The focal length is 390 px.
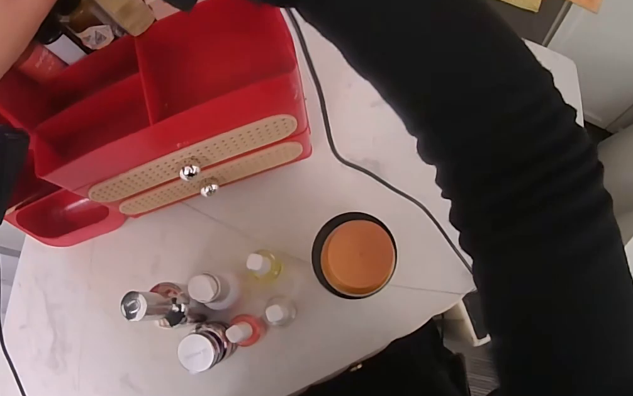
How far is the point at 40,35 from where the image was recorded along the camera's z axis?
234 mm

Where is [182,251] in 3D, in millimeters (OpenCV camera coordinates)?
(-148, 59, 407)

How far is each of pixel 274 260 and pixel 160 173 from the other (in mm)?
136

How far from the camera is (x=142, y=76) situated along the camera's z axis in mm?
261

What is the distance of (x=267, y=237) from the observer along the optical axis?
1.328 feet

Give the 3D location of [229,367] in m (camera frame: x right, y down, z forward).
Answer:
(-0.087, 0.180, 0.373)

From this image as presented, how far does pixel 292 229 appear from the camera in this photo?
406 millimetres

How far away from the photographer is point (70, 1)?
234mm

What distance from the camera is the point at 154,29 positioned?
0.28m

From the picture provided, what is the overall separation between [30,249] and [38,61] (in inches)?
11.68

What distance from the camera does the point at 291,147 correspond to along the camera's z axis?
14.65 inches

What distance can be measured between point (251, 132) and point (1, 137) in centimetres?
19.3

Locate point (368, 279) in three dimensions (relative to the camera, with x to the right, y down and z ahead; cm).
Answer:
(4.2, 6.2, 29.4)

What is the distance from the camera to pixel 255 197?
1.361 feet

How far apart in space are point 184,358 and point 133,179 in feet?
0.55

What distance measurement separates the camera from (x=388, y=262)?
0.30 metres
